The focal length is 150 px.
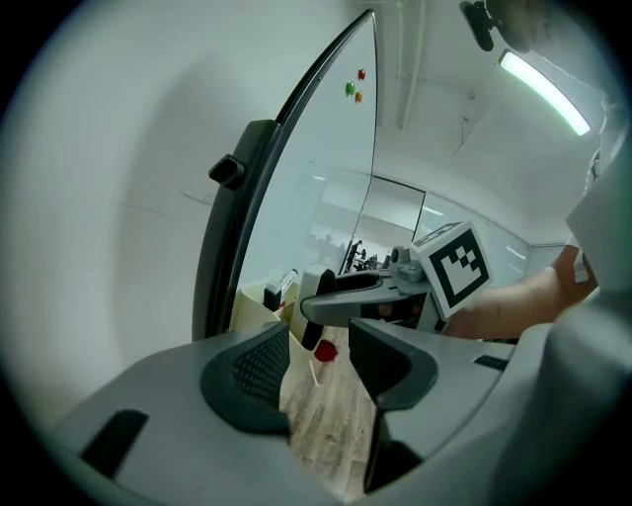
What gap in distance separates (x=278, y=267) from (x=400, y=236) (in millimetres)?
3124

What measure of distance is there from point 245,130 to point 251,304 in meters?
0.17

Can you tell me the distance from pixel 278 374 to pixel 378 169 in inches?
109.86

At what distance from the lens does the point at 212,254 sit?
4.42 inches

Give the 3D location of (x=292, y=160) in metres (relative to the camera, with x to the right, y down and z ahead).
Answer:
(-0.030, -0.111, 0.166)

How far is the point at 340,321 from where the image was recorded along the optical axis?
0.441ft

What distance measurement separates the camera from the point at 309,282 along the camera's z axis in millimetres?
157

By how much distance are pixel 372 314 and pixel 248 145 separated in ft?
0.62

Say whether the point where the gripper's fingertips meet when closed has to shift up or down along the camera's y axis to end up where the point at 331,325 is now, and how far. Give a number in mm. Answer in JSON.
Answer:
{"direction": "down", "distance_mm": 21}

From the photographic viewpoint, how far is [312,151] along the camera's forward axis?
7.77 inches

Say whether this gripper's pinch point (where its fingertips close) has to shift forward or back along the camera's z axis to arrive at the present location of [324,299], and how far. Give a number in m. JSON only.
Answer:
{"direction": "forward", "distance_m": 0.033}

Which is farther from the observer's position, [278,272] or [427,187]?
[427,187]

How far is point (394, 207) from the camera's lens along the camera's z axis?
2.50m

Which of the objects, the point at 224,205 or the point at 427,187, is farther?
the point at 427,187

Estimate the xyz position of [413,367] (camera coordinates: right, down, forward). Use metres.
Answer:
(0.035, 0.043, 0.041)

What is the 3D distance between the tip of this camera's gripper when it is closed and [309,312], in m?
0.04

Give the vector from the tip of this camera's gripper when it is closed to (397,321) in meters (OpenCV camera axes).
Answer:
(0.071, 0.017, 0.018)

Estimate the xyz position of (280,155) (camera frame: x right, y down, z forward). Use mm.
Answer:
(-39, -102, 143)

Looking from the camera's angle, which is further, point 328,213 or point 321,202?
point 328,213

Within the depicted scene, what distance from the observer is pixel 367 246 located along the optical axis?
321.0cm

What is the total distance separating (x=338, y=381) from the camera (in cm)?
102.5

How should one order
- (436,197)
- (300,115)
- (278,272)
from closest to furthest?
(300,115)
(278,272)
(436,197)

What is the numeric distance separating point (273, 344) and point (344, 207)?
52.9 centimetres

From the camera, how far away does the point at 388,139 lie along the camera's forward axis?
2097 millimetres

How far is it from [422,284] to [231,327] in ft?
0.69

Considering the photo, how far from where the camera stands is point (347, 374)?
114.3cm

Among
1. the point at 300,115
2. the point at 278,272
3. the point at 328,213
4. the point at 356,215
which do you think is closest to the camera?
the point at 300,115
